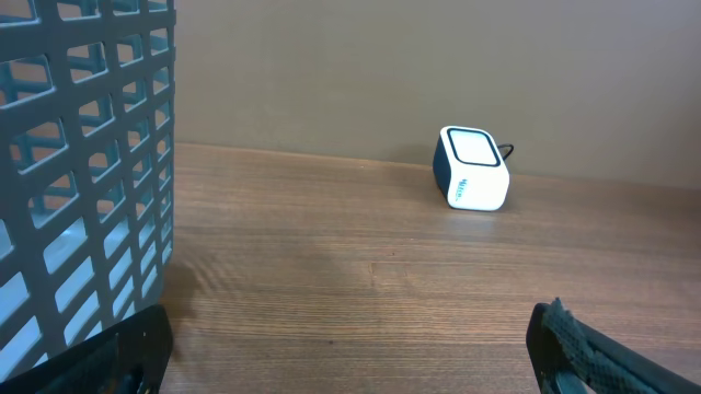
What lateral offset separates the large grey-blue plastic basket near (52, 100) from the gripper's fingertips? (Unit: metres) No need to be exact.
=> 0.10 m left
Camera distance of the large grey-blue plastic basket? (Unit: metres) No need to be exact.
=> ~0.12 m
Give the vertical distance between the gripper's pointing direction and the large grey-blue plastic basket in the hand-mounted camera view. (Unit: metres) No need to be exact.
=> 0.05 m up
